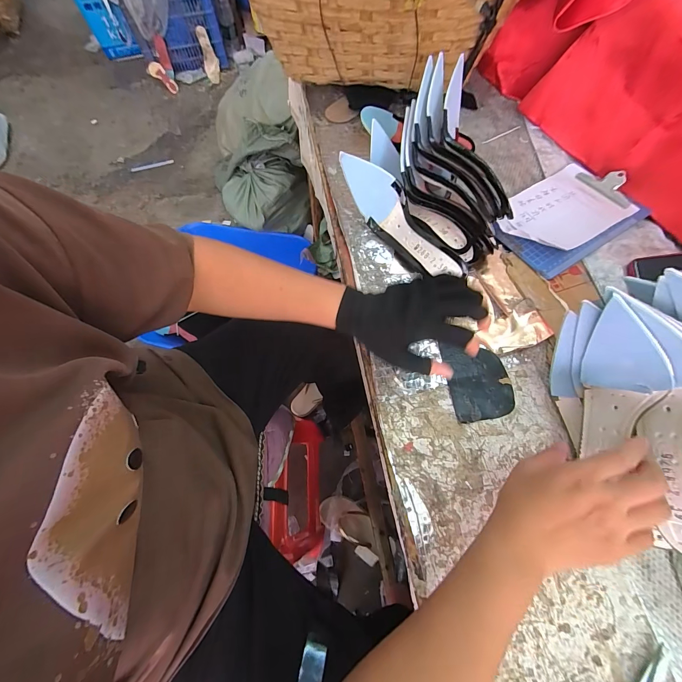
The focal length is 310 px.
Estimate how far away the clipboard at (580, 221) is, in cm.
48.4
